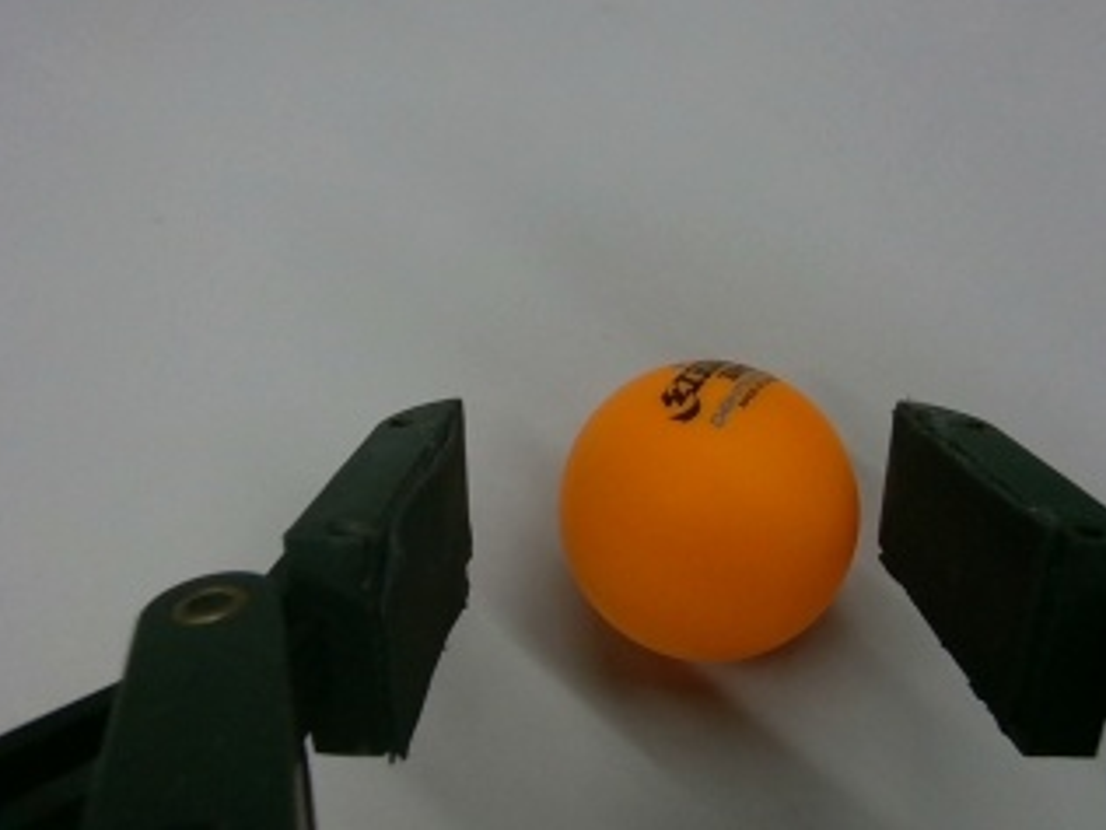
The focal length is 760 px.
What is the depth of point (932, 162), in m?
0.15
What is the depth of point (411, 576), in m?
0.07
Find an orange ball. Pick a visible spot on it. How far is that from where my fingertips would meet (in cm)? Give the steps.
Where the fingertips would meet: pixel (675, 453), depth: about 11.2 cm
Orange ball: pixel (712, 488), depth: about 8.7 cm
Ahead = object depth - fingertip depth = 8.7 - 11.2 = -2.5 cm
Right of the fingertips: about 0.2 cm
Down from the fingertips: about 0.3 cm
Total distance = sqrt(ahead^2 + right^2 + down^2) = sqrt((-2.5)^2 + 0.2^2 + 0.3^2) = 2.5 cm
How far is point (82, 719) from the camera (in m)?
0.06
